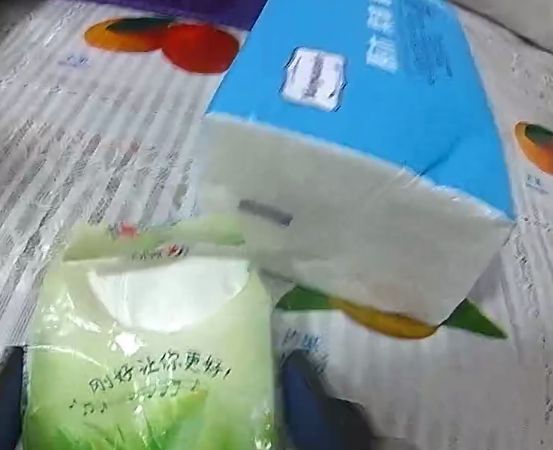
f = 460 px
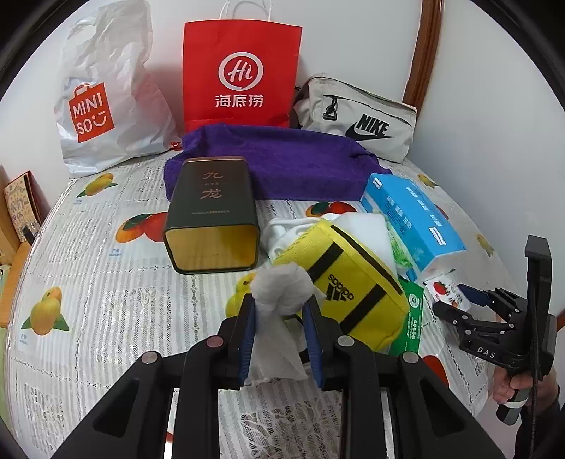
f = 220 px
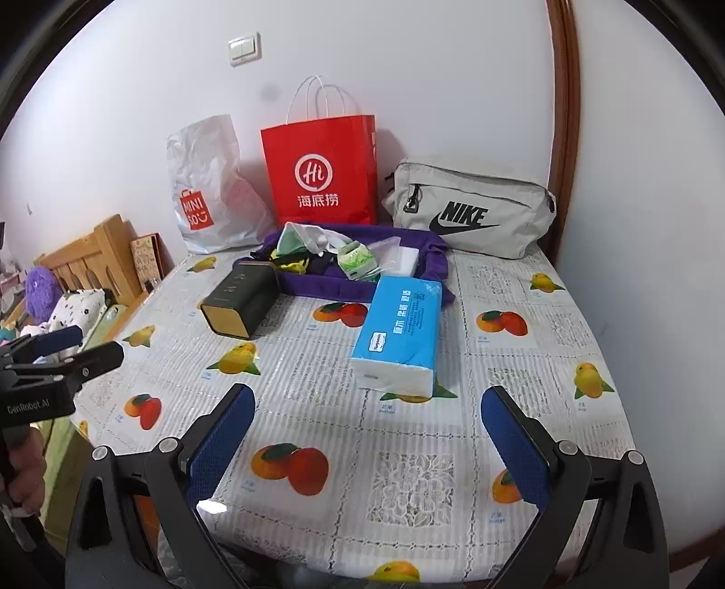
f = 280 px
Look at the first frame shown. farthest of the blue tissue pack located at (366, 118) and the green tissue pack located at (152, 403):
blue tissue pack
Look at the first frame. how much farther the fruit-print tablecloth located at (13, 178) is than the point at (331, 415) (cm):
5.9
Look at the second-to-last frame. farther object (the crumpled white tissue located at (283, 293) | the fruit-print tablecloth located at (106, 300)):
fruit-print tablecloth
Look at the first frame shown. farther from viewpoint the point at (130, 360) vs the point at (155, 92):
point at (155, 92)
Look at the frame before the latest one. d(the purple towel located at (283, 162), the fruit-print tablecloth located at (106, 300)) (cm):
33.7
